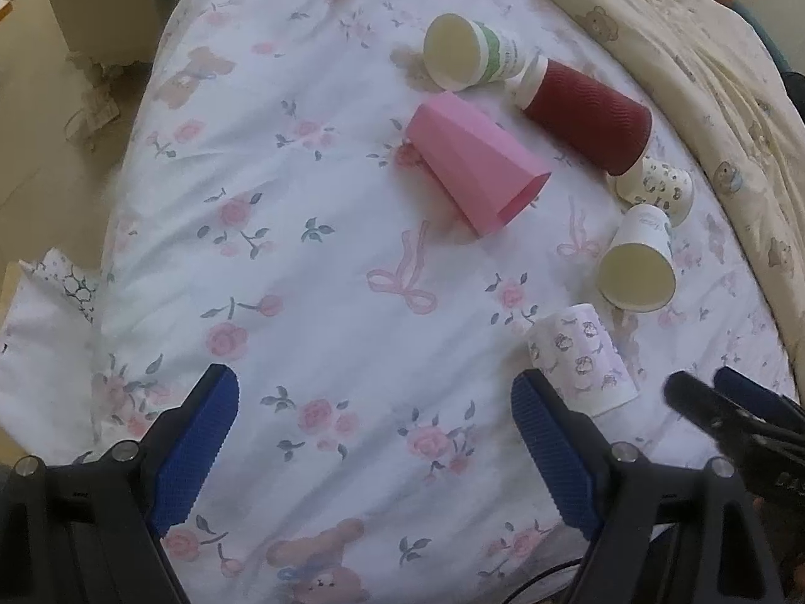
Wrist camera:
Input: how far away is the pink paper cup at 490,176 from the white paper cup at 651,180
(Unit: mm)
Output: 211 mm
